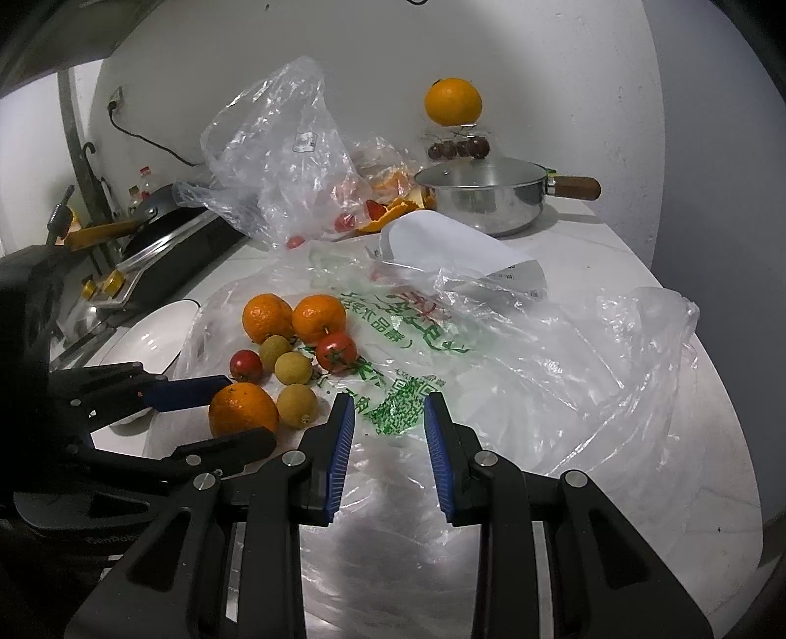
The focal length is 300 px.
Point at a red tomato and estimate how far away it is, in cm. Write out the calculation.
Pixel: (337, 351)
Opposite edges: (318, 361), (354, 343)
Apparent span = √((354 − 318)² + (361 − 343)²) = 40 px
Actual span ≈ 2.6 cm
Distance = focal length × actual span / apparent span = 300 × 2.6 / 40 = 19.5 cm
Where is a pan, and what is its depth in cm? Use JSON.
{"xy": [497, 196], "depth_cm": 27.8}
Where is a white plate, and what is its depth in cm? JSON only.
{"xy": [154, 340], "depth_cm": 28.8}
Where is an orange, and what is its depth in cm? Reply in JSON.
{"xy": [238, 407], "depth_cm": 14.6}
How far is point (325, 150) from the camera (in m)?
0.346
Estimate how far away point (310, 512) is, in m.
0.062
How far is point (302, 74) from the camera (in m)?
0.297
